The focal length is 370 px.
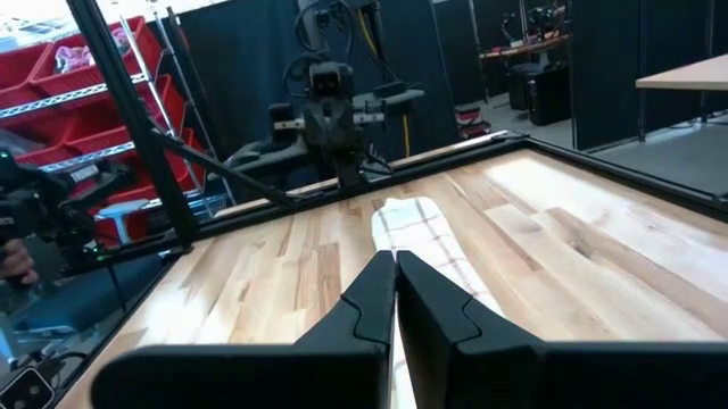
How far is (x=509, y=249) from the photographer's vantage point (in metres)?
0.42

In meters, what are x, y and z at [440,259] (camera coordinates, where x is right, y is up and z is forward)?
(0.093, -0.063, 0.434)

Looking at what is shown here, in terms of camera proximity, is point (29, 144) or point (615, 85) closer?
point (29, 144)

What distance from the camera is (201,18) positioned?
63.73 inches

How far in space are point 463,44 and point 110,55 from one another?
12.319 feet

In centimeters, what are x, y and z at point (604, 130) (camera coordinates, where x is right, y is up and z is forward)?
(176.4, 55.2, 265.3)

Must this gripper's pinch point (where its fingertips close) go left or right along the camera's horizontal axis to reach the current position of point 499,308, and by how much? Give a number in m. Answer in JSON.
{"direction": "right", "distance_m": 0.116}

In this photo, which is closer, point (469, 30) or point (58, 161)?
point (58, 161)

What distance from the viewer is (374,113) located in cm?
58.5

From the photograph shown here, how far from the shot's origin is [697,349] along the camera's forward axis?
0.114 feet

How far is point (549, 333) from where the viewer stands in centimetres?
29.5

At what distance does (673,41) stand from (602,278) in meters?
3.05

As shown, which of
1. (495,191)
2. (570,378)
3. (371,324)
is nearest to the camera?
(570,378)

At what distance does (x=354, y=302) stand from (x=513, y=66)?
4.20 m

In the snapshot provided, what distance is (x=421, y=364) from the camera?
77 mm

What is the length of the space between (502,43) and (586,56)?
4.686 feet

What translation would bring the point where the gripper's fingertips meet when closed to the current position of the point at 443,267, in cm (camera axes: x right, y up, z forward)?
(8.1, -5.2, 30.9)

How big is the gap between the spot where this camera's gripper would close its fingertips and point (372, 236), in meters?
0.44

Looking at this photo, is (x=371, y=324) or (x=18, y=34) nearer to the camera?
(x=371, y=324)

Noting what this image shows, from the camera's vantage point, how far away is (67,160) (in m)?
1.38

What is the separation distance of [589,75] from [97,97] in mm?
2873

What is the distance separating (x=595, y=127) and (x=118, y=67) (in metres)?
2.95

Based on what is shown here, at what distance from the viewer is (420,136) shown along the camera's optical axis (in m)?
1.92

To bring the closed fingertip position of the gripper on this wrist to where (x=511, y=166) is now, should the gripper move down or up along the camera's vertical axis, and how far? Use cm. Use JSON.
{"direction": "up", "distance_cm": 9.1}

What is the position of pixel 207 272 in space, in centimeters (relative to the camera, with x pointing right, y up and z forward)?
(-24.3, -10.4, 57.7)

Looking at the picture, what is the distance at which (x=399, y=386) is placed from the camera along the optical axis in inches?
11.12

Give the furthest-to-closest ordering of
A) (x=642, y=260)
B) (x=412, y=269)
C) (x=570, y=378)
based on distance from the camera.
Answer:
(x=642, y=260) > (x=412, y=269) > (x=570, y=378)
